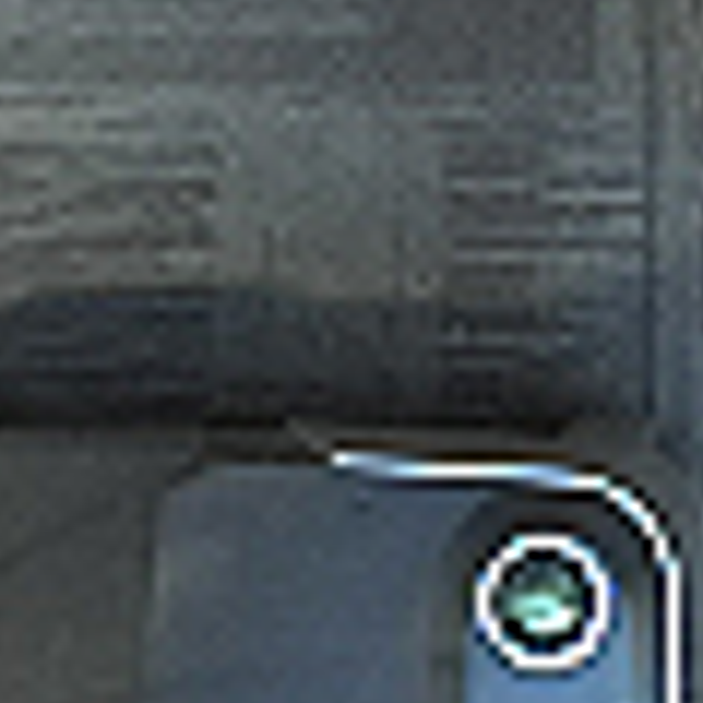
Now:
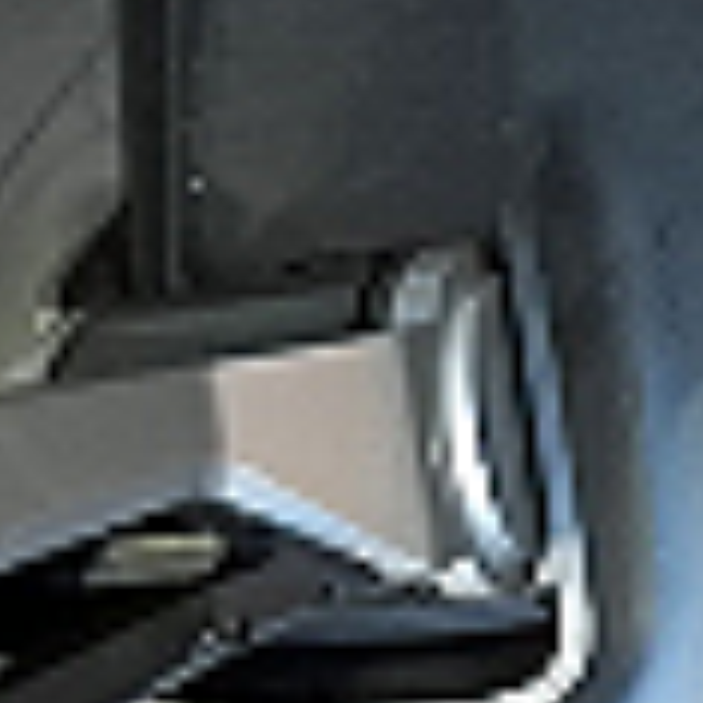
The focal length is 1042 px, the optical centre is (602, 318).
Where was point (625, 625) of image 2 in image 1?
out of view
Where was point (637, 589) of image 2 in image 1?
out of view
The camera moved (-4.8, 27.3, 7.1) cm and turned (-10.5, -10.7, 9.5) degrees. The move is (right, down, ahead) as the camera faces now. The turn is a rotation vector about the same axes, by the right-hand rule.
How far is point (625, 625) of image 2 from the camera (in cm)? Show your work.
Match in image 1: out of view, so can't triangulate
Estimated depth ≈ 40.3 cm
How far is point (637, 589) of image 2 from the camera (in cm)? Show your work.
Match in image 1: out of view, so can't triangulate
Estimated depth ≈ 40.3 cm
